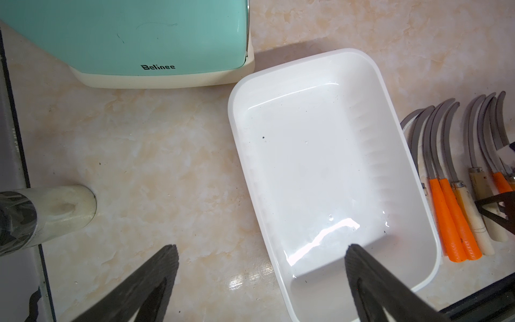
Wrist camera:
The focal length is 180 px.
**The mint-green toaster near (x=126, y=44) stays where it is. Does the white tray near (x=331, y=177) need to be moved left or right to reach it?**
Left

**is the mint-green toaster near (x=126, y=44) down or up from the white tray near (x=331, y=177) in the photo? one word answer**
Up

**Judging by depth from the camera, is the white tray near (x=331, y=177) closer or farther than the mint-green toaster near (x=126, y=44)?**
Farther

